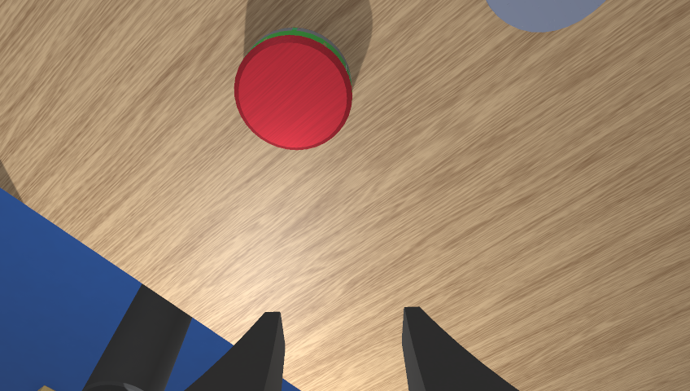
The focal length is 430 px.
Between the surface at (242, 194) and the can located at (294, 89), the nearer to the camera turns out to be the can located at (294, 89).
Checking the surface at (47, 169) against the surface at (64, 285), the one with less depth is the surface at (47, 169).
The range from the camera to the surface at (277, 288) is 45.2 cm.
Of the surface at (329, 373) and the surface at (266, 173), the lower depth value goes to the surface at (266, 173).
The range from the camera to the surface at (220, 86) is 33.9 cm.
